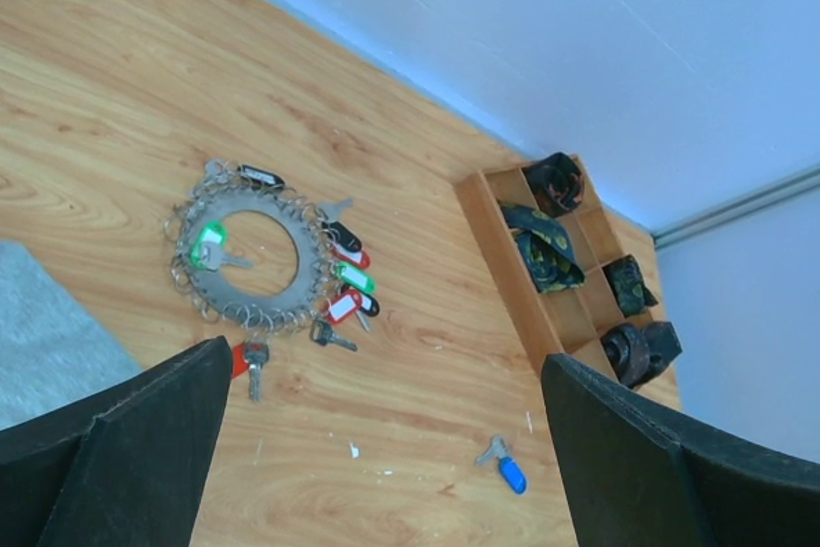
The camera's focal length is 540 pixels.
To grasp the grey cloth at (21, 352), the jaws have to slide left.
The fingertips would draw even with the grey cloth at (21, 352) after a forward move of 10.6cm.
